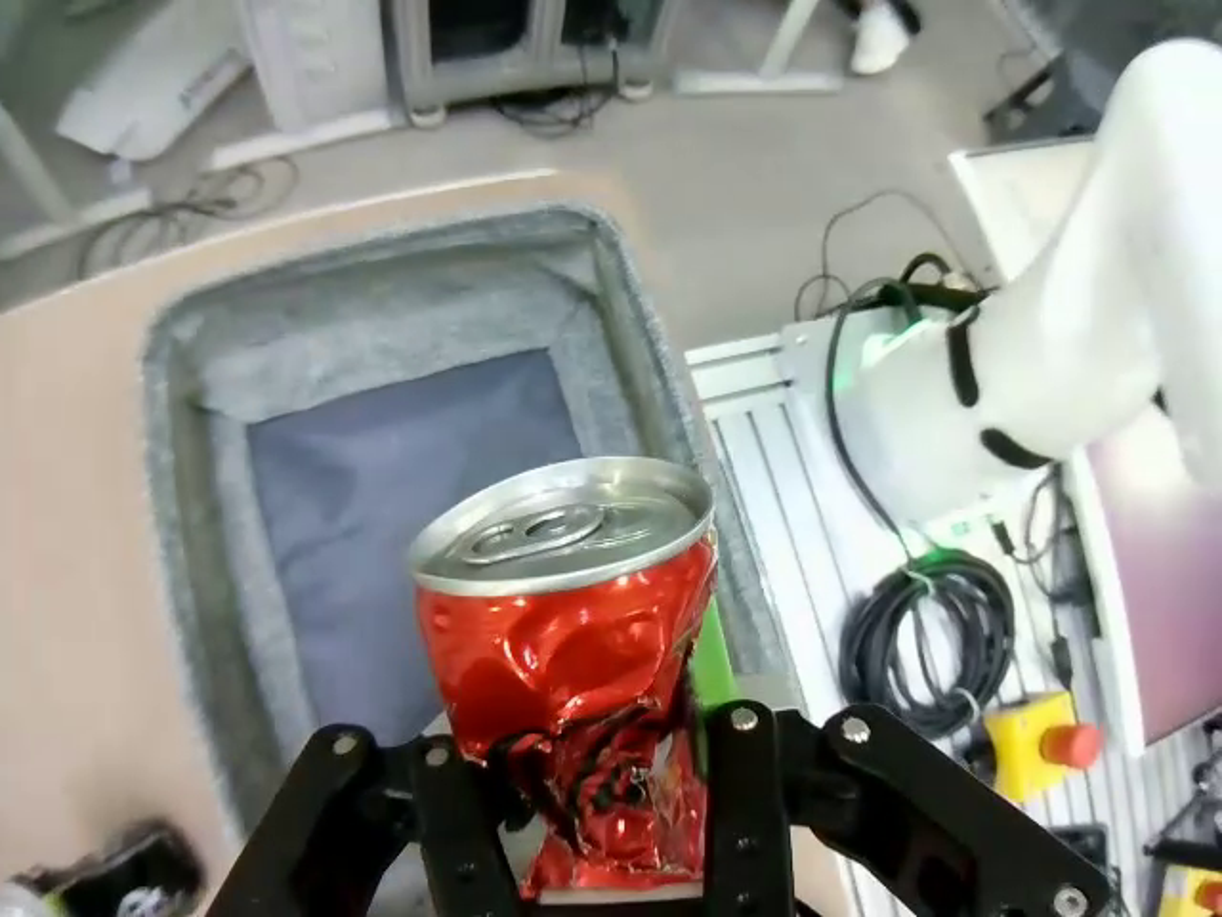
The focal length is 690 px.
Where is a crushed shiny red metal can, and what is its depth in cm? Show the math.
Location: (566, 667)
Endpoints: (438, 685), (688, 669)
Size in the image = √((688 − 438)² + (685 − 669)²) = 251 px
True size ≈ 4.4 cm
Distance from the camera = focal length × true size ÷ size in the image = 690 × 4.4 ÷ 251 = 12.1 cm
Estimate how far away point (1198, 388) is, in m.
0.23
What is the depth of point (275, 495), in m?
0.31
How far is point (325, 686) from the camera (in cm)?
29.0
